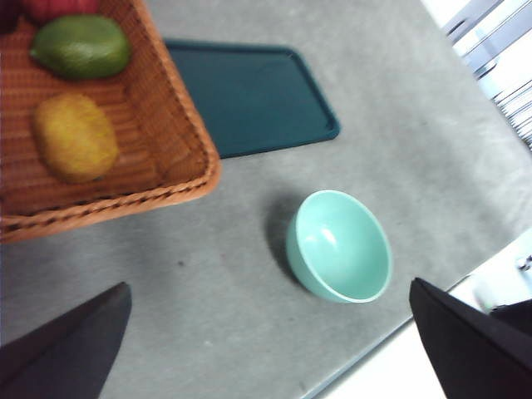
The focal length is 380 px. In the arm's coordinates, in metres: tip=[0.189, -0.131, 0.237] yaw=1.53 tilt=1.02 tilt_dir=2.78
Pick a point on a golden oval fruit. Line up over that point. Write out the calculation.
Golden oval fruit: at (76, 137)
Going straight down, the gripper lands at: (140, 382)
Error right in the image ≈ -0.090 m
Error up in the image ≈ 0.159 m
Image right, in the arm's axes = (cos(yaw), sin(yaw)) = (cos(1.53), sin(1.53)) = (0.041, 0.999)
Image up, in the arm's axes = (-sin(yaw), cos(yaw)) = (-0.999, 0.041)
Move = error right × image right + error up × image up = -0.090 × (0.041, 0.999) + 0.159 × (-0.999, 0.041) = (-0.163, -0.083) m
Goal = tip + move = (0.189, -0.131) + (-0.163, -0.083) = (0.026, -0.214) m
Distance to move = √((-0.163)² + (-0.083)²) = 0.183 m
Lined up already (within 0.02 m)? 0.183 ≥ 0.02, so no
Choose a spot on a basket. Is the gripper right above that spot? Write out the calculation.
Basket: at (186, 125)
Going straight down, the gripper lands at: (140, 382)
Error right in the image ≈ -0.010 m, after correcting for the viewing angle (in raw pixels, the point is right of the landing spot)
Error up in the image ≈ 0.203 m
Image right, in the arm's axes = (cos(yaw), sin(yaw)) = (cos(1.53), sin(1.53)) = (0.041, 0.999)
Image up, in the arm's axes = (-sin(yaw), cos(yaw)) = (-0.999, 0.041)
Move = error right × image right + error up × image up = -0.010 × (0.041, 0.999) + 0.203 × (-0.999, 0.041) = (-0.203, -0.002) m
Goal = tip + move = (0.189, -0.131) + (-0.203, -0.002) = (-0.014, -0.133) m
Distance to move = √((-0.203)² + (-0.002)²) = 0.203 m
Lined up (within 0.02 m)? 0.203 ≥ 0.02, so no
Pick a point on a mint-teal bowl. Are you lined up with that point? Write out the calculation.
Mint-teal bowl: at (342, 246)
Going straight down, the gripper lands at: (140, 382)
Error right in the image ≈ 0.198 m
Error up in the image ≈ 0.153 m
Image right, in the arm's axes = (cos(yaw), sin(yaw)) = (cos(1.53), sin(1.53)) = (0.041, 0.999)
Image up, in the arm's axes = (-sin(yaw), cos(yaw)) = (-0.999, 0.041)
Move = error right × image right + error up × image up = 0.198 × (0.041, 0.999) + 0.153 × (-0.999, 0.041) = (-0.145, 0.204) m
Goal = tip + move = (0.189, -0.131) + (-0.145, 0.204) = (0.044, 0.073) m
Distance to move = √((-0.145)² + 0.204²) = 0.250 m
Lined up (within 0.02 m)? 0.250 ≥ 0.02, so no
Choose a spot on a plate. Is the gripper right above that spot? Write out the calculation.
Plate: at (246, 96)
Going straight down, the gripper lands at: (140, 382)
Error right in the image ≈ 0.067 m
Error up in the image ≈ 0.335 m
Image right, in the arm's axes = (cos(yaw), sin(yaw)) = (cos(1.53), sin(1.53)) = (0.041, 0.999)
Image up, in the arm's axes = (-sin(yaw), cos(yaw)) = (-0.999, 0.041)
Move = error right × image right + error up × image up = 0.067 × (0.041, 0.999) + 0.335 × (-0.999, 0.041) = (-0.332, 0.081) m
Goal = tip + move = (0.189, -0.131) + (-0.332, 0.081) = (-0.143, -0.050) m
Distance to move = √((-0.332)² + 0.081²) = 0.342 m
Lined up (within 0.02 m)? 0.342 ≥ 0.02, so no
